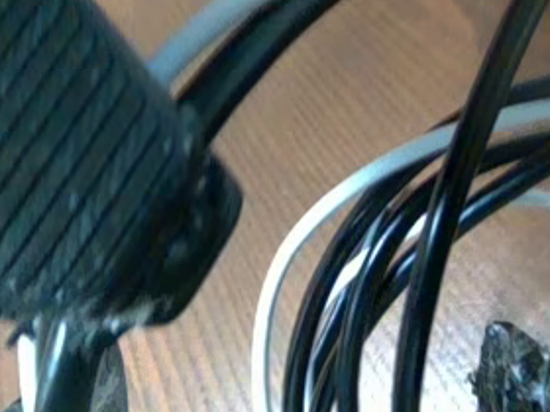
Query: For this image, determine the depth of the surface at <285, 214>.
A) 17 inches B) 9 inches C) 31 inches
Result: B
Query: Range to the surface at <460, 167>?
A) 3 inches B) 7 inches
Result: A
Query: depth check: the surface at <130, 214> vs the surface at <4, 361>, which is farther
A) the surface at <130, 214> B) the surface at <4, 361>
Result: B
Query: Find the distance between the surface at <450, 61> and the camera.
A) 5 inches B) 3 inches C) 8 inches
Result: C
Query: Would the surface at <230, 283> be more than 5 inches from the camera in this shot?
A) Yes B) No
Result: A
